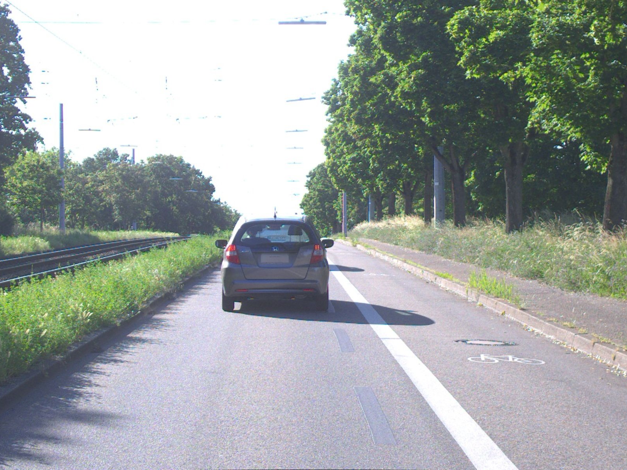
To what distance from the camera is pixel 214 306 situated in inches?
855

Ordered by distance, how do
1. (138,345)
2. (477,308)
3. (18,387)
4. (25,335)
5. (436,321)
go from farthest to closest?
(477,308) > (436,321) > (138,345) > (25,335) > (18,387)

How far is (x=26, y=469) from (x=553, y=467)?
10.4 ft

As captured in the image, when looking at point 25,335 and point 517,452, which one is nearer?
point 517,452

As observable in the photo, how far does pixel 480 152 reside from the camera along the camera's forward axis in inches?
2026

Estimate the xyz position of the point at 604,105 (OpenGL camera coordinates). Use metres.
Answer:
(5.91, 2.60, -27.28)

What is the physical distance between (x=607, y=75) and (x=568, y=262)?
3.90 meters

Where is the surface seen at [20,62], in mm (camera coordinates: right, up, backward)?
(-16208, 9456, -74041)

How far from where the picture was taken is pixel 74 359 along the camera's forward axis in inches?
507

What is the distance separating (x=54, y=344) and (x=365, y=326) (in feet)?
20.7

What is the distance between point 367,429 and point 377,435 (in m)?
0.27

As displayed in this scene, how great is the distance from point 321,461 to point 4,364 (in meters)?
3.04

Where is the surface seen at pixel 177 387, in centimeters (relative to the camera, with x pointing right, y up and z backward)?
(-118, -131, -1163)

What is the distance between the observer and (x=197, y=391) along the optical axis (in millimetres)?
11244

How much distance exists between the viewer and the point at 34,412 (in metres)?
10.3

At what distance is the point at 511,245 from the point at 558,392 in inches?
915

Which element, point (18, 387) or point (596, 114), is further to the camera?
point (596, 114)

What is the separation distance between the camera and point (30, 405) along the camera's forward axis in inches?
414

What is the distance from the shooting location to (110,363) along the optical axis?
1333 centimetres

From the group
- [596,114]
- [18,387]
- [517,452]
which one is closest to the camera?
[517,452]

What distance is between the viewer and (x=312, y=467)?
802 centimetres

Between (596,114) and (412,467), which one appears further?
(596,114)

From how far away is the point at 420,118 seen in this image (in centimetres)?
4898
